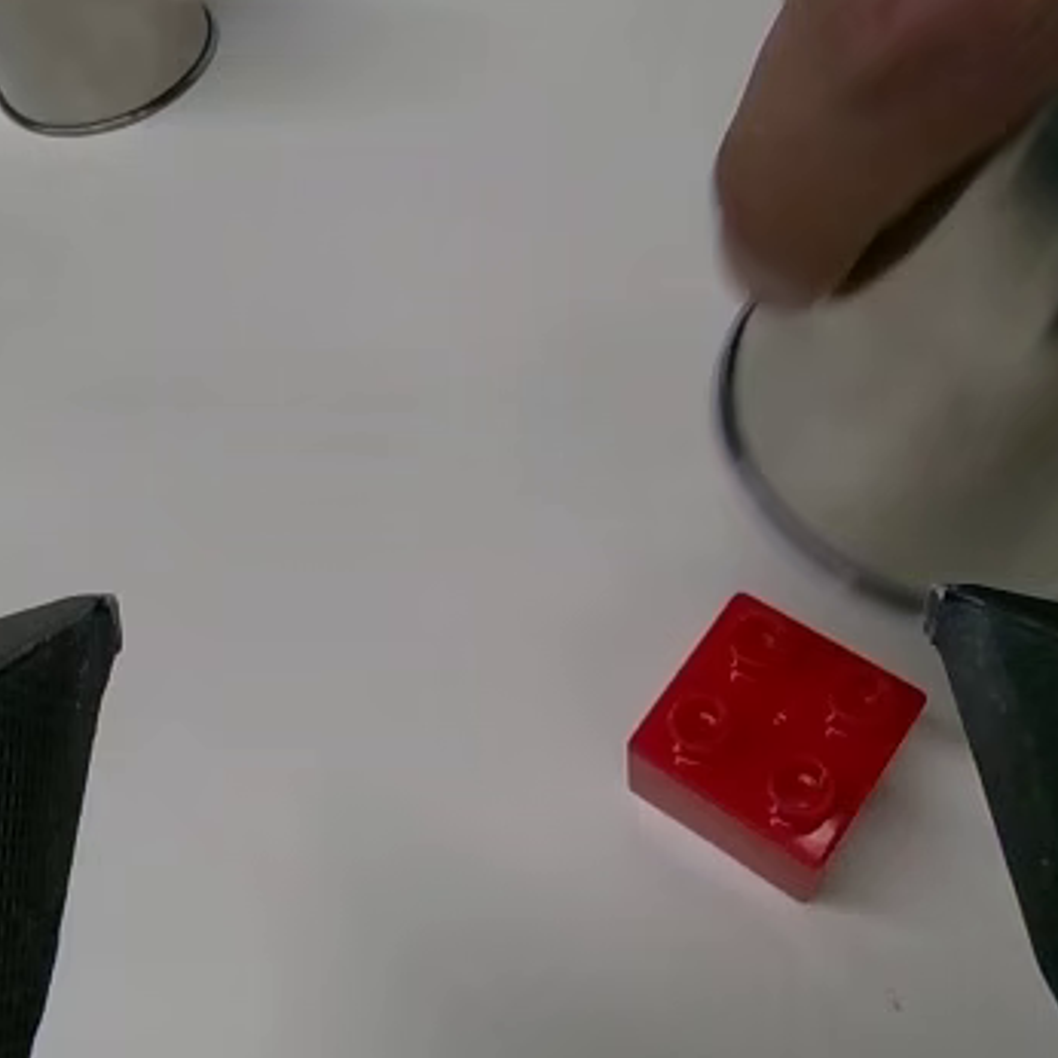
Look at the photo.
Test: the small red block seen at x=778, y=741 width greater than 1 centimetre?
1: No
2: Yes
2
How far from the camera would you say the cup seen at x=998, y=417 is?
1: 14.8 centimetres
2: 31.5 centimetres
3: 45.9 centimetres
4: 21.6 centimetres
1
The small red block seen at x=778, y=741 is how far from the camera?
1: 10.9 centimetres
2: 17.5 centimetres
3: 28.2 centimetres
2
